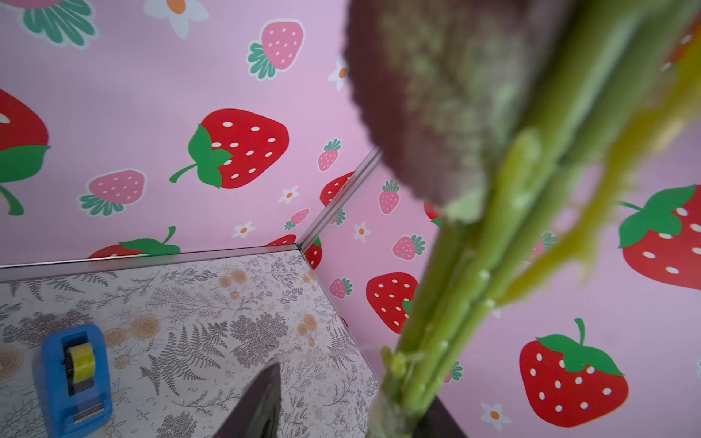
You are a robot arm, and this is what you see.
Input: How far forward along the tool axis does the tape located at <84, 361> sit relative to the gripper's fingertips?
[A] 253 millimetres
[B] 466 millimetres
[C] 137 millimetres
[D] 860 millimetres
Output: [C]
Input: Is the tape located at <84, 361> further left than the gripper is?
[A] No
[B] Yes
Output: [B]
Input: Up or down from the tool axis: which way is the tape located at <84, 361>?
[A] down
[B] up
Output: [A]
